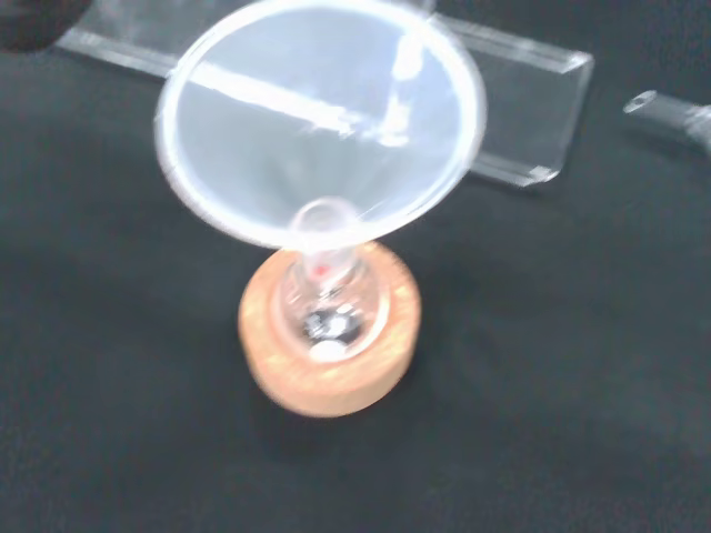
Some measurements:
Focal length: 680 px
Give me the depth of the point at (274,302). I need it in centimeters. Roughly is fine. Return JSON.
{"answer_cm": 29}
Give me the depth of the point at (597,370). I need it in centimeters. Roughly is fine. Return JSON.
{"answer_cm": 32}
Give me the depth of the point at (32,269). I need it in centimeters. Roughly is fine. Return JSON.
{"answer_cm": 34}
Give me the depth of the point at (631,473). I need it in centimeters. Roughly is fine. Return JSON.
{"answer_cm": 29}
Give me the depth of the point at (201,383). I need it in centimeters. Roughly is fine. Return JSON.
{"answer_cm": 31}
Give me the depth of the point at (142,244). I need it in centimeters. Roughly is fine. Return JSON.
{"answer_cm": 35}
